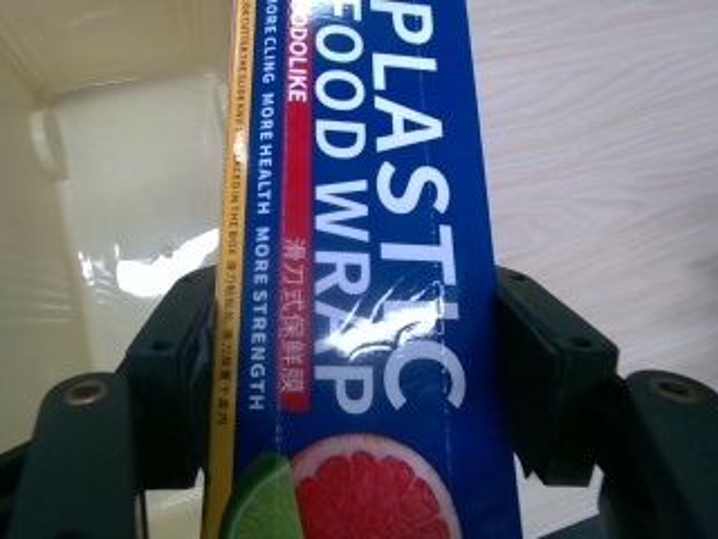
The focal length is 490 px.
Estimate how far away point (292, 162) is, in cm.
10.0
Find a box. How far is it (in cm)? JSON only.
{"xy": [360, 452], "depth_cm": 8.1}
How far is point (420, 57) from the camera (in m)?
0.121
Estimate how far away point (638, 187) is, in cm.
44.9
